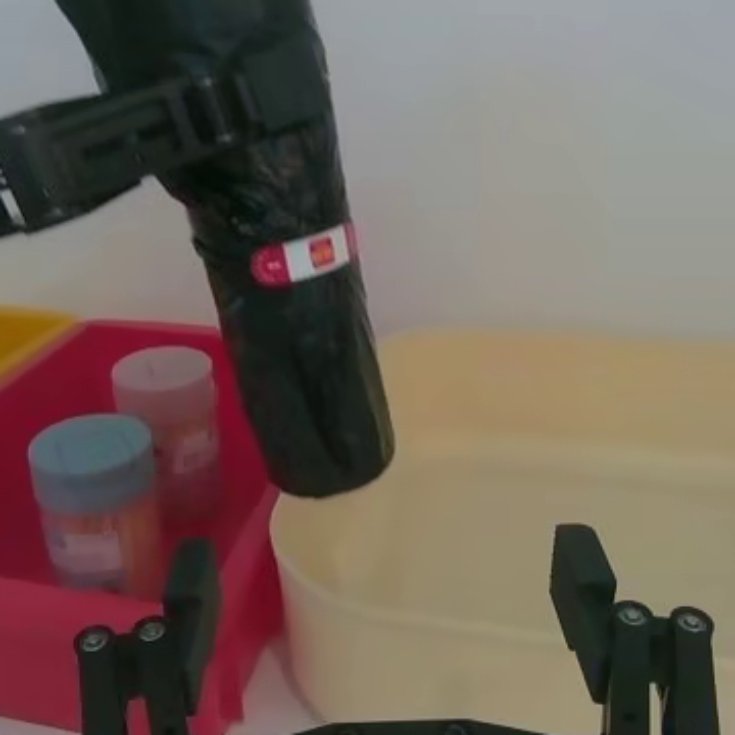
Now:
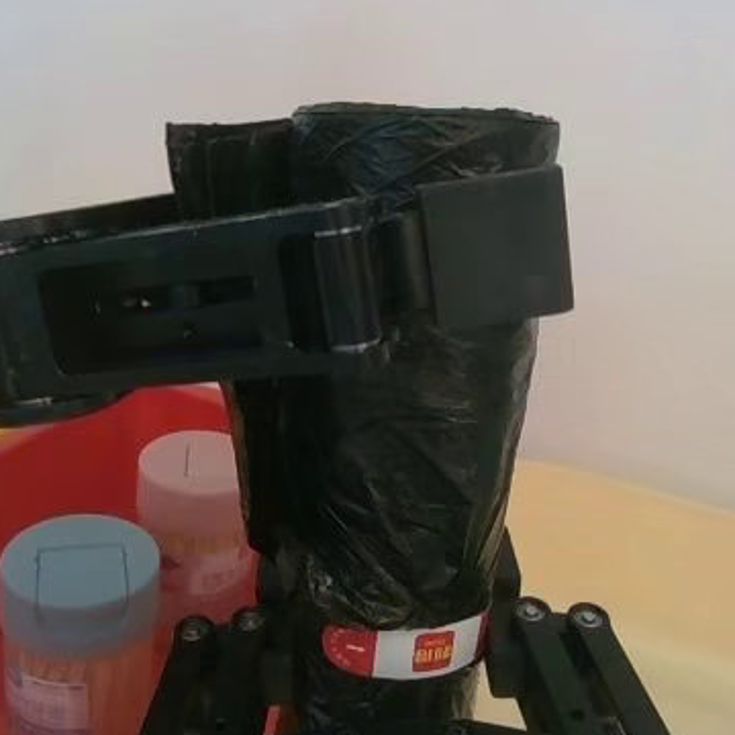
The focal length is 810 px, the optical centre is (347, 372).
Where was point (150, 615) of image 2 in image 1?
[151, 474]
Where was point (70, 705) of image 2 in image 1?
[106, 550]
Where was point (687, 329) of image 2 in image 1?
[531, 197]
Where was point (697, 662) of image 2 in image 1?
[584, 456]
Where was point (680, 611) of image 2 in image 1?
[564, 419]
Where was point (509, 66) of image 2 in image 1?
[349, 4]
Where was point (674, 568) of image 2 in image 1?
[553, 386]
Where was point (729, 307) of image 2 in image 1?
[560, 172]
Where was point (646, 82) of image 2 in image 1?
[460, 0]
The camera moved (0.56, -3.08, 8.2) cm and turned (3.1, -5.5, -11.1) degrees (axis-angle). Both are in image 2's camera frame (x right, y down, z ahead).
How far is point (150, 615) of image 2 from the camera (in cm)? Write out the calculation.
Match in image 1: (151, 474)
Lens distortion: small
Without the rotation = (151, 474) rotated by (-3.1, 5.5, 11.1) degrees = (210, 484)
Disparity in y = 484 - 615 = -131 px
Pixels from centre = 484 - 372 = 112 px
Depth = (focal length * move down - pixels from centre * move ahead) / disparity = (810 * (-3.08) - 112 * 8.2) / (-131) = (-2494.8 - 918.4) / (-131) = -3413.2 / (-131) = 26.1 cm
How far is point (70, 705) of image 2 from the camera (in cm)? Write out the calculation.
Match in image 1: (106, 550)
Lens distortion: small
Without the rotation = (106, 550) rotated by (-3.1, 5.5, 11.1) degrees = (153, 549)
Disparity in y = 549 - 705 = -156 px
Pixels from centre = 549 - 372 = 177 px
Depth = (focal length * move down - pixels from centre * move ahead) / disparity = (810 * (-3.08) - 177 * 8.2) / (-156) = (-2494.8 - 1451.4) / (-156) = -3946.2 / (-156) = 25.3 cm
